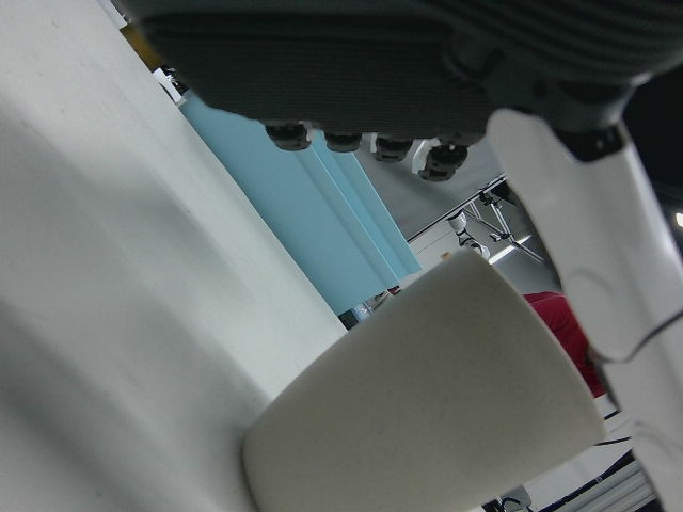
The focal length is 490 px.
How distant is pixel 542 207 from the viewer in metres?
0.078

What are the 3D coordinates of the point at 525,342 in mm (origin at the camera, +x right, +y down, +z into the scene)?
(50, 25, 136)

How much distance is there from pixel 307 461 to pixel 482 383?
0.191 ft

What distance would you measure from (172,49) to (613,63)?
6.4 centimetres

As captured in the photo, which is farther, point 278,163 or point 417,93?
point 278,163

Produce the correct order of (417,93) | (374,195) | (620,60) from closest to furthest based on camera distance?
1. (620,60)
2. (417,93)
3. (374,195)

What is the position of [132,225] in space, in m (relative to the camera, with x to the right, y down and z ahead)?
(-0.090, -0.012, 0.210)

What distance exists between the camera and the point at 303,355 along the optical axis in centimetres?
33.4

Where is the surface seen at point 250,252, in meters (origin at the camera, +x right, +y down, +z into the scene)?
(-0.071, -0.001, 0.380)

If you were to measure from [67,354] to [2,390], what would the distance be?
24 millimetres

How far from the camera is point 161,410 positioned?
0.482 feet

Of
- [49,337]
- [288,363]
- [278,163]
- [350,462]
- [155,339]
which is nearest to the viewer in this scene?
[49,337]

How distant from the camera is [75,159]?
0.651 feet

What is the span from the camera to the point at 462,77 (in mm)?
79

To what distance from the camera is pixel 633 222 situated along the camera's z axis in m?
0.072

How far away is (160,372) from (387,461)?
77 mm

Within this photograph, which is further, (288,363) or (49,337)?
(288,363)

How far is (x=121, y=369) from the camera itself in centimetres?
14.1

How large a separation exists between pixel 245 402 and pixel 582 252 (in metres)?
0.161

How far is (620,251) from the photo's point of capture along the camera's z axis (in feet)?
0.239

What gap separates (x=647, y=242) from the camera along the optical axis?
73 millimetres

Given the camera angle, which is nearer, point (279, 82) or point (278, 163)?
point (279, 82)

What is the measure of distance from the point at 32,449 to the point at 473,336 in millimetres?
109
